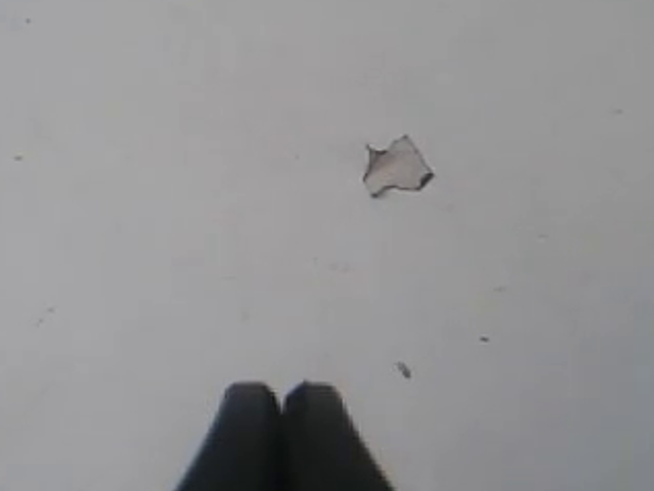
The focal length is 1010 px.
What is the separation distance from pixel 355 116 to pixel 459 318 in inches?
3.20

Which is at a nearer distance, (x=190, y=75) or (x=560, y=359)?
(x=560, y=359)

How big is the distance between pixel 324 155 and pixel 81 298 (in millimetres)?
85

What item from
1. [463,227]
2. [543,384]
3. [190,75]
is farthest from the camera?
[190,75]

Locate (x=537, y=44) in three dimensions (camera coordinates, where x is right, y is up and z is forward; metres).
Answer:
(0.069, 0.066, 0.336)

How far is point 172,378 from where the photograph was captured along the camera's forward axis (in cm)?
26.6

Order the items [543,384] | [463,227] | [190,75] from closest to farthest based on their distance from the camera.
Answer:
[543,384] → [463,227] → [190,75]

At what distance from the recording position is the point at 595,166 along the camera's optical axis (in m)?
0.30

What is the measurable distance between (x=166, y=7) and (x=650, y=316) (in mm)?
196

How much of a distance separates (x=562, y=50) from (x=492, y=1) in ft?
0.11

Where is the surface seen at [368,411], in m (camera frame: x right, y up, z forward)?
(0.010, -0.041, 0.257)

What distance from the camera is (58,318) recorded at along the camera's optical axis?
278 millimetres

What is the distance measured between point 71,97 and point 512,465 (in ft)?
0.60

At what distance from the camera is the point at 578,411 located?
254mm

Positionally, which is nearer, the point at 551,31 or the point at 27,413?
the point at 27,413

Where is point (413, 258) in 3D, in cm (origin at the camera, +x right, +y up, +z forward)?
(2.4, -0.4, 28.5)

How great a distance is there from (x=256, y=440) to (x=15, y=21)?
0.29 m

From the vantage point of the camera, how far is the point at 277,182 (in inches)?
12.02

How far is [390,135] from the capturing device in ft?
1.03

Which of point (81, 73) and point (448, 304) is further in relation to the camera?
point (81, 73)

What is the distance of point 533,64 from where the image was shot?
33.0cm

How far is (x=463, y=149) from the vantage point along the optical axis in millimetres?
310

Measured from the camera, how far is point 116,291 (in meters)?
0.28
